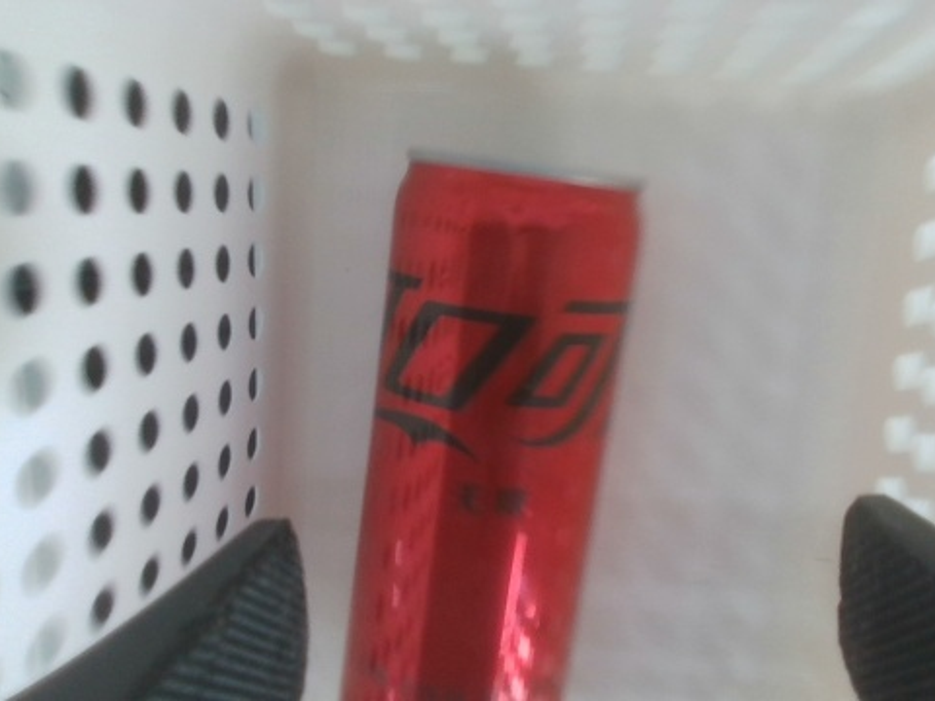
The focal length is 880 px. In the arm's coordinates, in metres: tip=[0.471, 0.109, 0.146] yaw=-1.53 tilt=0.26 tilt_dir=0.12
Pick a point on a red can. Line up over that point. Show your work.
Red can: pixel (503, 417)
Spot straight below the gripper: (578, 450)
Offset right in the image ≈ -0.016 m
Offset up in the image ≈ 0.009 m
Image right, in the arm's axes = (cos(yaw), sin(yaw)) = (cos(-1.53), sin(-1.53)) = (0.041, -0.999)
Image up, in the arm's axes = (-sin(yaw), cos(yaw)) = (0.999, 0.041)
Move = offset right × image right + offset up × image up = -0.016 × (0.041, -0.999) + 0.009 × (0.999, 0.041) = (0.008, 0.016) m
Target = tip + move = (0.471, 0.109) + (0.008, 0.016) = (0.479, 0.125) m
Length of the move = √(0.008² + 0.016²) = 0.018 m
Lined up to begin with (within 0.02 m)? 0.018 < 0.02, so yes
